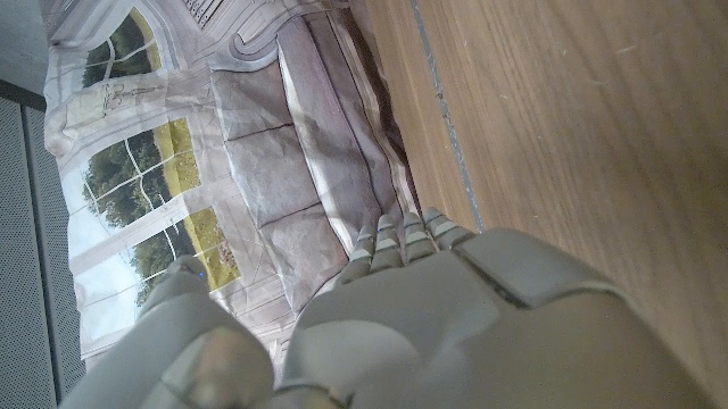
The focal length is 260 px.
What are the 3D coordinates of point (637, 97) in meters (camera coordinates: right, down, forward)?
(0.112, -0.042, 0.102)

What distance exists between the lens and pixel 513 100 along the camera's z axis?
0.175 meters

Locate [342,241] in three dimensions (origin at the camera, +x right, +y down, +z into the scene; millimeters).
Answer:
(-33, 62, 551)

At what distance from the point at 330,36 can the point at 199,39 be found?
339 mm

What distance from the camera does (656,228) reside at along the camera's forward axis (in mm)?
107

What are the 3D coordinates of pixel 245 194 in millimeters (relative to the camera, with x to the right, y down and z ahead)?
(-238, -30, 535)

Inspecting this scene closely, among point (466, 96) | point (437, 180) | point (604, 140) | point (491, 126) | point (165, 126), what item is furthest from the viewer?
point (165, 126)

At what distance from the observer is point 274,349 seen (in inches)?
21.64

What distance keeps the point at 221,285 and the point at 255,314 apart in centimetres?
9.1

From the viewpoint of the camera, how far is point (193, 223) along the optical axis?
50.9 cm

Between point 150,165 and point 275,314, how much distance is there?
15.22 inches

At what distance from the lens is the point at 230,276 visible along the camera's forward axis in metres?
0.524

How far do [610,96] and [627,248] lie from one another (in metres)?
0.066

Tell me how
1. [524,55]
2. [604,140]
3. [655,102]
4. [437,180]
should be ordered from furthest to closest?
[437,180], [524,55], [604,140], [655,102]

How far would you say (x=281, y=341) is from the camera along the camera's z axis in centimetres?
55.1

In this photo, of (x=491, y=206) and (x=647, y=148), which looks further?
(x=491, y=206)

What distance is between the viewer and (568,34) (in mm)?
125

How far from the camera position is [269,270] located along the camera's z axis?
1.808 ft

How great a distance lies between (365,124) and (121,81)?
58.1 cm

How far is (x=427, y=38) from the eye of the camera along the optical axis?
0.295 meters

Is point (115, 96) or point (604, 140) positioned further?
point (115, 96)

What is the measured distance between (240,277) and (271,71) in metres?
0.438

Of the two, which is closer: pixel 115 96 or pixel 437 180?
pixel 437 180
